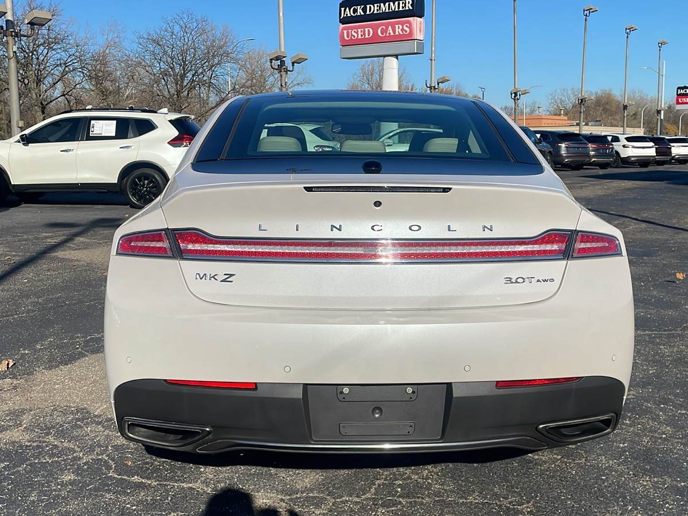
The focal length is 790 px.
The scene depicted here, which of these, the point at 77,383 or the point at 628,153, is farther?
the point at 628,153

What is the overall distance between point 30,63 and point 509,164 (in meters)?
37.9

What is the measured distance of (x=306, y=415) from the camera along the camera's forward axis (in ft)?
8.45

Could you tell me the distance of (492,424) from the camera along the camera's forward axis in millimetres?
2611

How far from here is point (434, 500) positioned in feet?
10.0

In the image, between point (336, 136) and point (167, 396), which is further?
point (336, 136)

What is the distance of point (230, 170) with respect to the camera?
2.98 meters

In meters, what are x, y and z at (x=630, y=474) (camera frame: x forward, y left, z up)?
(3.25, -1.20, -0.91)

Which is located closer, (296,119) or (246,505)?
(246,505)

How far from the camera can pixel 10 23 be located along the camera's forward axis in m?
19.5

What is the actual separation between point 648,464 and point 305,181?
1954 mm

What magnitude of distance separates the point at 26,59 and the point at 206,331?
3834 centimetres

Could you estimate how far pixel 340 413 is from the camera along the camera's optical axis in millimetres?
2572

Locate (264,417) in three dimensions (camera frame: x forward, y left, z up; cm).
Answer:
(259, 26, -52)

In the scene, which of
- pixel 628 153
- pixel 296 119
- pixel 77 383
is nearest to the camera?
pixel 296 119

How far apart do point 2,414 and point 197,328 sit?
6.66 feet

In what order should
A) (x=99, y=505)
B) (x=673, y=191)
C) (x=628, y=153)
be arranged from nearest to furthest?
(x=99, y=505)
(x=673, y=191)
(x=628, y=153)

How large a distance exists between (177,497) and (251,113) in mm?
1755

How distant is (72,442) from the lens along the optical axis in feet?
12.1

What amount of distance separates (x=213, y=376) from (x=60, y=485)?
110 cm

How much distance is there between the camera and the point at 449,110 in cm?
395

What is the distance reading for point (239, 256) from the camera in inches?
103

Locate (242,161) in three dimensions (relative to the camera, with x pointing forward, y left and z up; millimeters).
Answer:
(3149, 400, 381)
